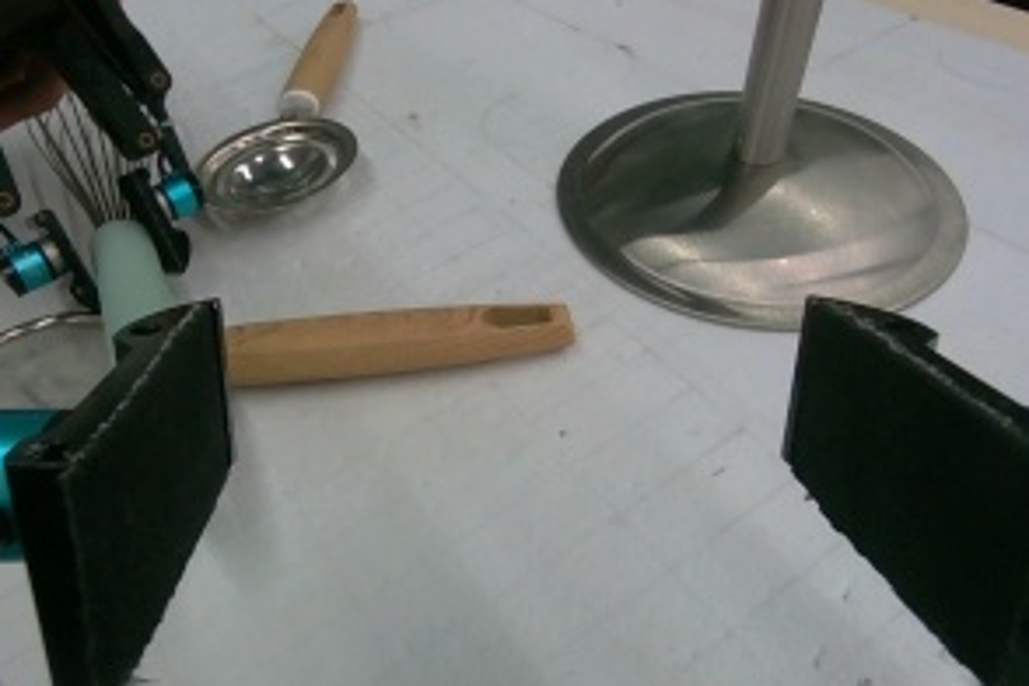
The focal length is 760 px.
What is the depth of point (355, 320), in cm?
24.4
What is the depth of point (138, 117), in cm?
26.6
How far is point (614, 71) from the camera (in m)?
0.38
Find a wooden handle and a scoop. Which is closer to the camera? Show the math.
Wooden handle: at (323, 348), depth ≈ 23.7 cm
Scoop: at (274, 166), depth ≈ 32.9 cm
Comparison: 23.7 < 32.9
Closer: wooden handle
